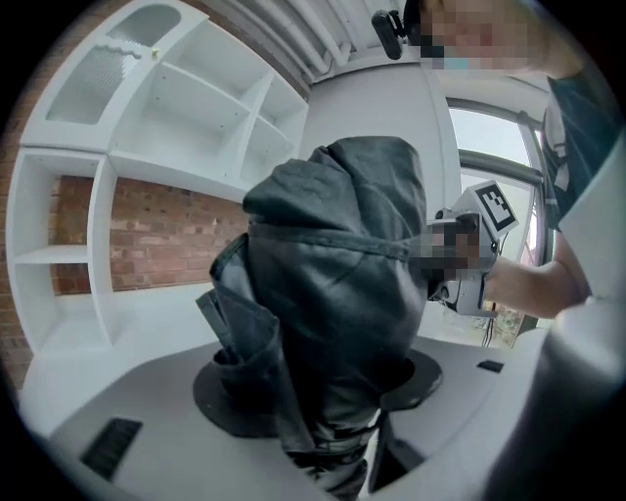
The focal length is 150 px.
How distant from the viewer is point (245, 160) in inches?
26.59

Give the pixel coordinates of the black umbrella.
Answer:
(333,265)

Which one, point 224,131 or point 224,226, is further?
point 224,226

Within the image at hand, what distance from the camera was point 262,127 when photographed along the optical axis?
0.50 m

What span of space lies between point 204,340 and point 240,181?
1.784 feet

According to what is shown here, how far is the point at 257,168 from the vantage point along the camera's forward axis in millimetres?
749

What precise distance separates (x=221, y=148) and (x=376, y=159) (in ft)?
2.48

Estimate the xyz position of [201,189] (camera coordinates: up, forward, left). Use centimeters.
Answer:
(24.5, 47.5, 45.0)

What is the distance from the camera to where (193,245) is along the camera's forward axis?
598 millimetres

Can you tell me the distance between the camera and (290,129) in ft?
2.23

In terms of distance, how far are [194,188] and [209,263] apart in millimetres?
393

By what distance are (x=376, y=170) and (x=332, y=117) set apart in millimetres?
1328

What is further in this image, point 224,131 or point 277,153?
point 277,153

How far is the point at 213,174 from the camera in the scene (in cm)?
38.1

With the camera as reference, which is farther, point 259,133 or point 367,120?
point 367,120

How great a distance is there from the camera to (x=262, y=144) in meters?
0.64

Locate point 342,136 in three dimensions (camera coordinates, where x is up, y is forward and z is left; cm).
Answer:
(81.5, 88.4, -20.0)

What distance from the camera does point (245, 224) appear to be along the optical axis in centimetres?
83.6
